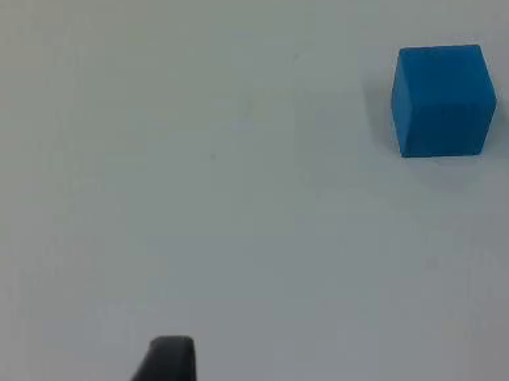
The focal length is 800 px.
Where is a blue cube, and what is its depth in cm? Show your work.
Pixel: (442, 91)
Edges: (441, 46), (446, 155)
Apparent size = √((446 − 441)² + (155 − 46)²) = 109 px
True size ≈ 6.7 cm
Depth = focal length × true size ÷ apparent size = 800 × 6.7 ÷ 109 = 49.2 cm
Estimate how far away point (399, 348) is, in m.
0.423
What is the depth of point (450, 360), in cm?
41.8
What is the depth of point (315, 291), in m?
0.447
